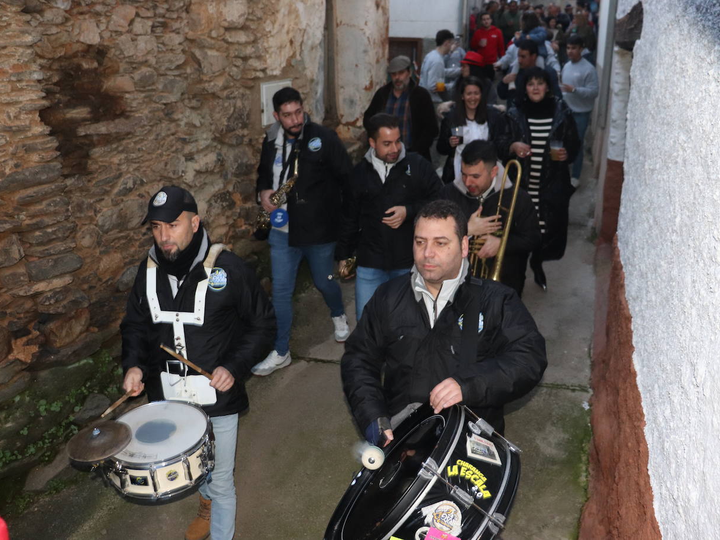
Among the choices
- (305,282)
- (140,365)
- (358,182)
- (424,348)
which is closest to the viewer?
(424,348)

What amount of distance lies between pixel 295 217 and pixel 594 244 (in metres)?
3.69

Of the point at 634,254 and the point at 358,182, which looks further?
the point at 358,182

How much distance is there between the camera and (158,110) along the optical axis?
500 centimetres

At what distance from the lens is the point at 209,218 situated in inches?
223

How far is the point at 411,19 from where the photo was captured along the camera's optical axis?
42.4ft

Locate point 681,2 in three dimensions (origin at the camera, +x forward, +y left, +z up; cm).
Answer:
(270, -120, 100)

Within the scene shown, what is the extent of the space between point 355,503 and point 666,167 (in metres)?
1.77

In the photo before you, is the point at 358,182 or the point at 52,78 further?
the point at 358,182

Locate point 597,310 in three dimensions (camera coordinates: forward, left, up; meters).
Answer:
(5.82, -1.92, -0.33)

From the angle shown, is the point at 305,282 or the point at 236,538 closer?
the point at 236,538

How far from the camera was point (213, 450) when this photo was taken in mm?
3254

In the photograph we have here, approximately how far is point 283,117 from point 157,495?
292 cm

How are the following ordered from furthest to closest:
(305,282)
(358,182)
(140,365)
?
1. (305,282)
2. (358,182)
3. (140,365)

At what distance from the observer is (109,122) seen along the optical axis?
4.58 metres

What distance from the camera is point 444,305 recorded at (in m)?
2.99

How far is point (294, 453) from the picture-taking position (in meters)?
4.60

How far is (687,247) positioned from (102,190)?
3595 millimetres

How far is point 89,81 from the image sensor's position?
443cm

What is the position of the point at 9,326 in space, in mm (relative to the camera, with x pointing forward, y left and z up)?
(4163, 2017, -324)

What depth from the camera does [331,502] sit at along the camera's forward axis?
4.17 meters

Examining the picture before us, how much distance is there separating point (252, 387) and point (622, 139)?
390 cm

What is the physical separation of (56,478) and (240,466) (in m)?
1.10
